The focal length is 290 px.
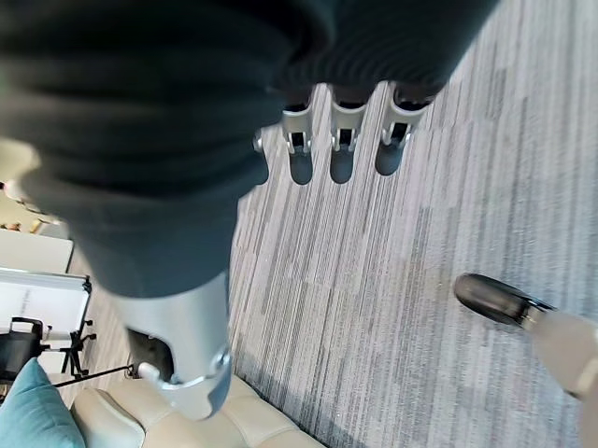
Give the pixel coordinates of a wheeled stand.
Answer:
(42, 302)

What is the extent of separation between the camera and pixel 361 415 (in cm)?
67.5

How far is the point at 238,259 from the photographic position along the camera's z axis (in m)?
1.158

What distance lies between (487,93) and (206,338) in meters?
0.791

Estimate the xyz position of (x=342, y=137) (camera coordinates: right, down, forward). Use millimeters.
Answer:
(29, -52, 152)

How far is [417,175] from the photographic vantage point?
700 millimetres

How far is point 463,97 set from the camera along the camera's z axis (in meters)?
0.663

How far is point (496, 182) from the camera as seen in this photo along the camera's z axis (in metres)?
0.581

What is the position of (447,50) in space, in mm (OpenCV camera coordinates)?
(35, -41, 64)

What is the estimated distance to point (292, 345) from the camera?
86.8 cm

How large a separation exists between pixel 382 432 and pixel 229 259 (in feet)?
2.401

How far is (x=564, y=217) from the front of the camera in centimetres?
49.5

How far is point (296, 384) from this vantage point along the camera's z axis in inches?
32.53

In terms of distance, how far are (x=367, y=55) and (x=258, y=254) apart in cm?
102.3

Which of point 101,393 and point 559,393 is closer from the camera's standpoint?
point 559,393

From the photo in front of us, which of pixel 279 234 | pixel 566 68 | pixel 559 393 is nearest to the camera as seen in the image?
pixel 559 393

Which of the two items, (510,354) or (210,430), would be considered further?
(210,430)

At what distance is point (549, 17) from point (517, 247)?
47.3cm
